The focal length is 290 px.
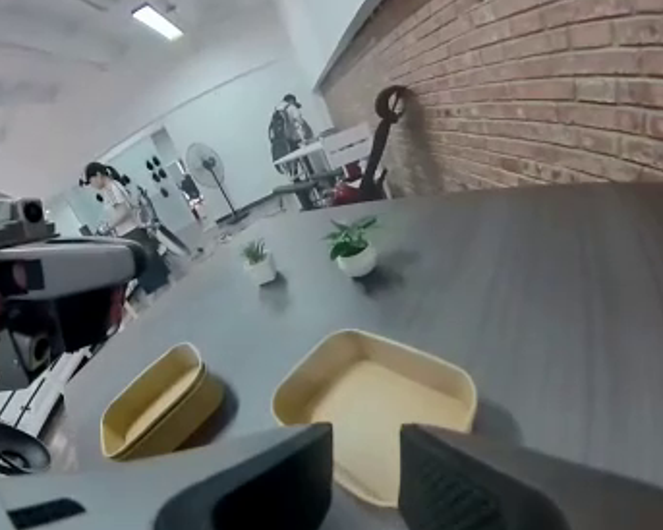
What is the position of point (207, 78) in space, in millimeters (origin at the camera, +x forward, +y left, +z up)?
(4238, 2079, 3052)

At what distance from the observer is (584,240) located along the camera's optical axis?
0.979 ft

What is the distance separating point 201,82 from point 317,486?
5.609m

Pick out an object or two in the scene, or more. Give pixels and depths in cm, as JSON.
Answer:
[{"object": "larger container", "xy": [375, 385], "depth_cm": 26.7}]

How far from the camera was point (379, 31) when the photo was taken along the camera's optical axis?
4.471 ft

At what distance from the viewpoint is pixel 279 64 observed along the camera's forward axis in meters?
4.287

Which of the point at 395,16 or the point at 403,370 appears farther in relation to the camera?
the point at 395,16

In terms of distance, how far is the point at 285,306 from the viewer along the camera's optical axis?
467 millimetres

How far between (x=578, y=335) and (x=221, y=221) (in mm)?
5609

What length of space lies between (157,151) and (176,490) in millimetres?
5876

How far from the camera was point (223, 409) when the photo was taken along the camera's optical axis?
0.325 metres

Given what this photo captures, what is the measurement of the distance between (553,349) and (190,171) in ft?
17.979

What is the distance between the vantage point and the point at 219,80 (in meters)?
4.275

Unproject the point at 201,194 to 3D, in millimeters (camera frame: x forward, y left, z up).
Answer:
(5028, 2333, 1272)

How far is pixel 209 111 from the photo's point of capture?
4471 millimetres

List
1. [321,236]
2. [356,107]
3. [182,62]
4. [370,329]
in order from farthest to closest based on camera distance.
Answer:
[182,62]
[356,107]
[321,236]
[370,329]

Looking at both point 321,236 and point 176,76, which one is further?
point 176,76

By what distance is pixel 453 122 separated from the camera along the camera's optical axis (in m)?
1.106
